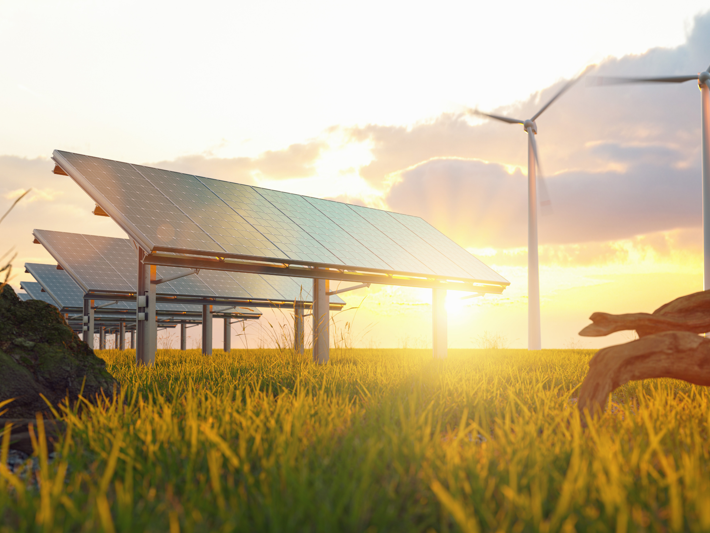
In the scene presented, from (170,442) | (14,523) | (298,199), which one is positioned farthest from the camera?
(298,199)

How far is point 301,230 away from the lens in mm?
12351

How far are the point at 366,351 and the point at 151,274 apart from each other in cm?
1192

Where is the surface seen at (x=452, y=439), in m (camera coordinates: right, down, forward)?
(0.72, 1.29, 4.02)

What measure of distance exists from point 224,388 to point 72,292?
19754 mm

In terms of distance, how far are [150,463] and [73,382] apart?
291 centimetres

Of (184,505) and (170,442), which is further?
(170,442)

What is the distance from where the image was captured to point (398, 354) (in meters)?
16.6

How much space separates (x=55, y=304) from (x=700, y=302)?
76.4ft

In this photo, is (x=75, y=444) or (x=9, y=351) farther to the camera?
(x=9, y=351)

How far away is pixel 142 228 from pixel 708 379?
26.2 feet

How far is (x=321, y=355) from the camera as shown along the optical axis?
10.9m

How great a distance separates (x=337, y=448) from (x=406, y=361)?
8939 millimetres

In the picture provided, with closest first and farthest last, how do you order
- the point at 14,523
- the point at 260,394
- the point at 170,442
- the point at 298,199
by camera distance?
1. the point at 14,523
2. the point at 170,442
3. the point at 260,394
4. the point at 298,199

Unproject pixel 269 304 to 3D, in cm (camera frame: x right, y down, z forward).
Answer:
(-308, 137, 1872)

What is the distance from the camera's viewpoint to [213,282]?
1882 cm

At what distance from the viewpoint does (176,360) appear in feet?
37.7

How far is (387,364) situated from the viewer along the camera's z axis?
34.1 ft

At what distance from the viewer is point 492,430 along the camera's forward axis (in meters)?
4.92

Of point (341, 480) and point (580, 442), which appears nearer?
point (341, 480)

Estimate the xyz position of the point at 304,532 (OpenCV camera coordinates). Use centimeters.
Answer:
(-19, 101, 200)

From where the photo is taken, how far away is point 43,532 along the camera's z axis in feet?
6.30

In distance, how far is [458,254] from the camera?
16.5 meters
